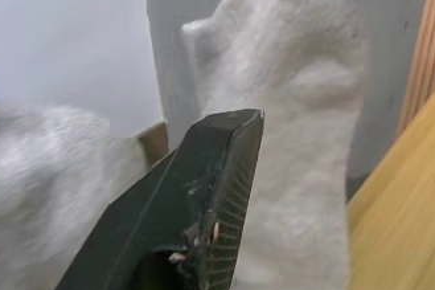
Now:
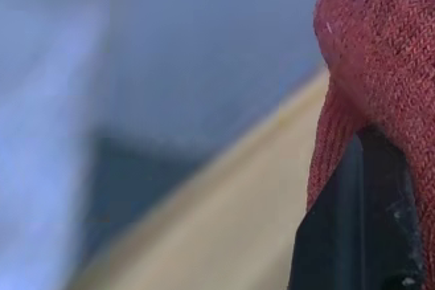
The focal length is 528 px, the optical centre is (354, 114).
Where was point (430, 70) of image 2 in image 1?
moved
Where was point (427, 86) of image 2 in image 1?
moved
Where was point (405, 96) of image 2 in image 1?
moved
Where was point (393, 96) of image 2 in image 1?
moved
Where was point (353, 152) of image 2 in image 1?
on the gripper
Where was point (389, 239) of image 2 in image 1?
on the gripper
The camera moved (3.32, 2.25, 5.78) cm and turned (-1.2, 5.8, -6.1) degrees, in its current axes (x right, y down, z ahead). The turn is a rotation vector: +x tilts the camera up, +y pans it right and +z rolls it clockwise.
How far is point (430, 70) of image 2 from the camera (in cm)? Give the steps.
In image 1: it moved, so can't triangulate
Depth by eye: about 7.8 cm
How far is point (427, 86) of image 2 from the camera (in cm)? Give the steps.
In image 1: it moved, so can't triangulate
Depth by eye: about 7.7 cm
